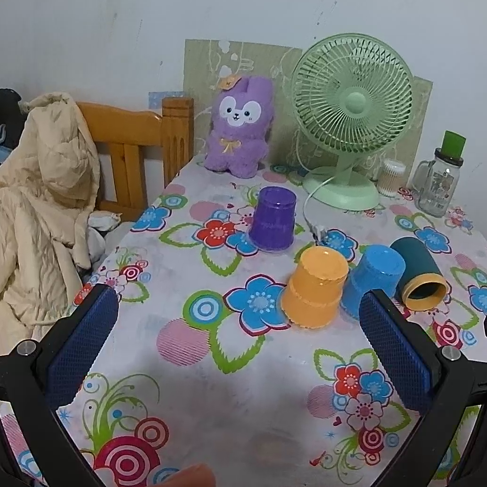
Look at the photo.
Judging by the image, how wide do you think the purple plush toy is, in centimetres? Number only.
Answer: 12.1
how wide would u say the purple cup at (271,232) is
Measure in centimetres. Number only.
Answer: 6.0
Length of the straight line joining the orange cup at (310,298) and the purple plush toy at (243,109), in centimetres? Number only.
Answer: 43.4
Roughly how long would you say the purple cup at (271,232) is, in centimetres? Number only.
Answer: 9.4
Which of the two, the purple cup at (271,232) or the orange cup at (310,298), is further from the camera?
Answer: purple cup
